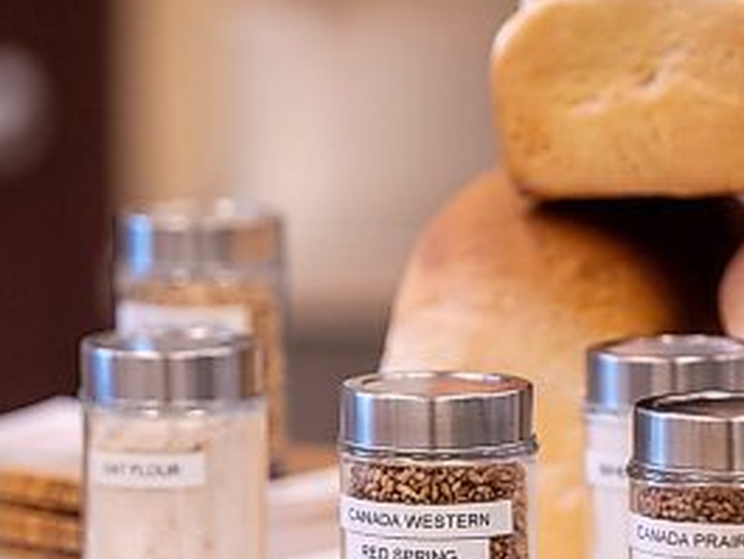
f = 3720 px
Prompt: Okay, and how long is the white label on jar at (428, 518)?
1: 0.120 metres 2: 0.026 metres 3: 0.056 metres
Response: 3

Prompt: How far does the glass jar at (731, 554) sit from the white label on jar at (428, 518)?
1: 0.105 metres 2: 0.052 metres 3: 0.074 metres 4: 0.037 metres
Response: 1

